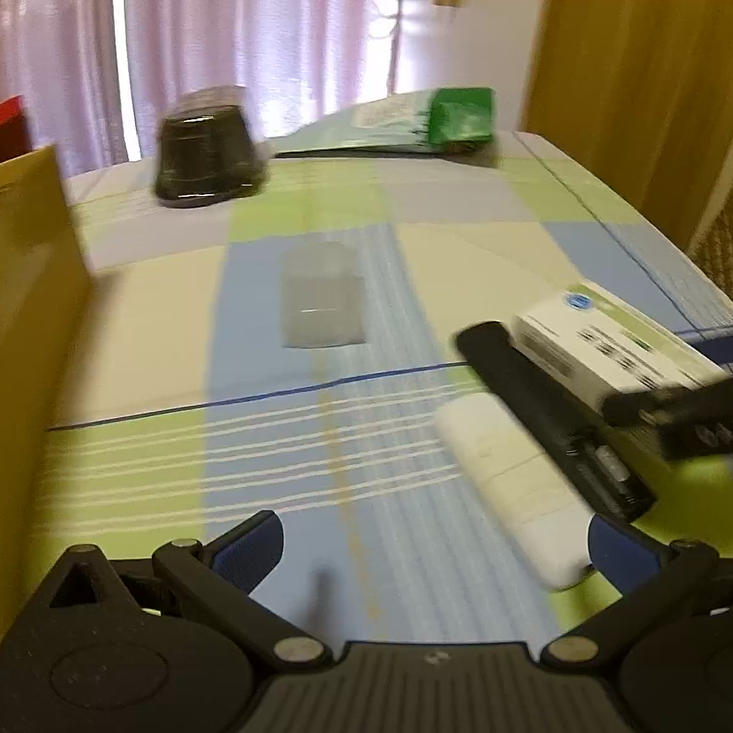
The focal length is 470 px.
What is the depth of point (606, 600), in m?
0.191
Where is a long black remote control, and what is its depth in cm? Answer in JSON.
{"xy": [549, 415], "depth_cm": 24.5}
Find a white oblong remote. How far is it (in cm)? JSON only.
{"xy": [517, 484], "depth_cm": 21.2}
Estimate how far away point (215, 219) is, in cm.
37.3
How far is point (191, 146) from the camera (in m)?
0.356
